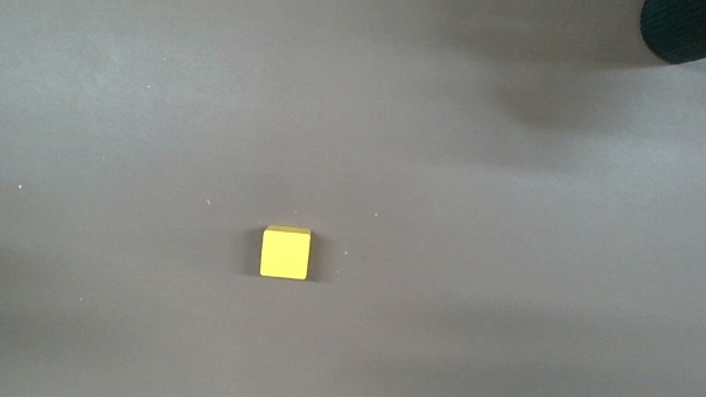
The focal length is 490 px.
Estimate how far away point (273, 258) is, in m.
0.517
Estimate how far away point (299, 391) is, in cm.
59.4
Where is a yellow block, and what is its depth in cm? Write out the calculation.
Position in the image: (286, 244)
Opposite edges: (283, 277), (288, 227)
Span in pixels = √((288 - 283)² + (277 - 227)²) = 50 px
True span ≈ 5.4 cm
Distance = focal length · true span / span in pixels = 490 · 5.4 / 50 = 52.9 cm
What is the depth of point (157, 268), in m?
0.576
